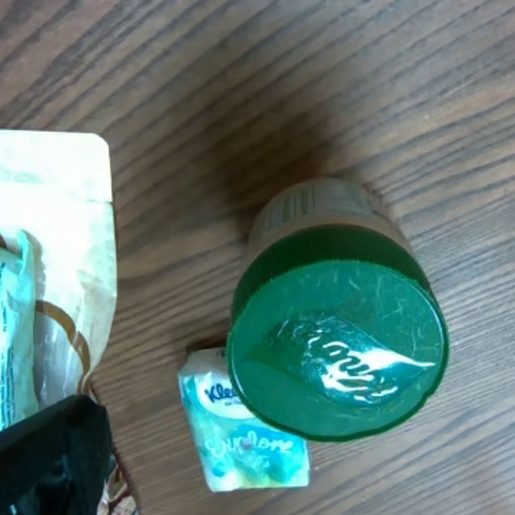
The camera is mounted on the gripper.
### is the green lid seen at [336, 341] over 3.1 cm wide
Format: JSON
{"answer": true}

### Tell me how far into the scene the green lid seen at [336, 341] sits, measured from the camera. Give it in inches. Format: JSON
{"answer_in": 5.2}

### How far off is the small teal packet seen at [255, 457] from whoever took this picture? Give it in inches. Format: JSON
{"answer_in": 8.9}

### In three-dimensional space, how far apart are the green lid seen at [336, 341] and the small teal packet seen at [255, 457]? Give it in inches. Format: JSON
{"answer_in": 5.0}

